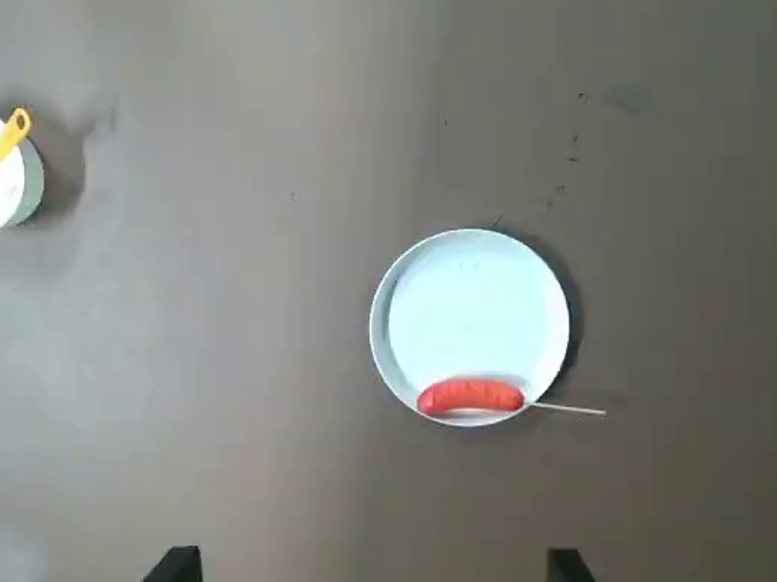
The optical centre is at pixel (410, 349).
Vector, fingertips to the red sausage, camera axes x forward, y right, z down, meters.
[0.385, 0.037, -0.009]

